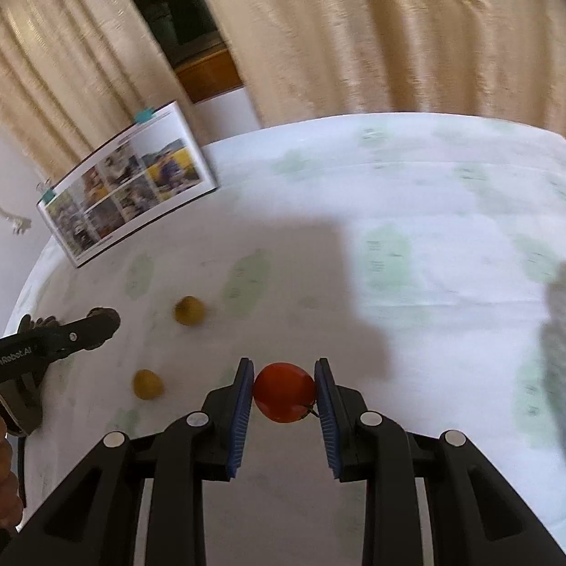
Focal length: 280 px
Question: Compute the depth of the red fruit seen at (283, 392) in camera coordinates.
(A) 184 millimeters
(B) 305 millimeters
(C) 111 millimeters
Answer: C

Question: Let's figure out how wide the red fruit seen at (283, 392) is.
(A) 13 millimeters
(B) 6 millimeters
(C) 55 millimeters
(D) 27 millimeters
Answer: D

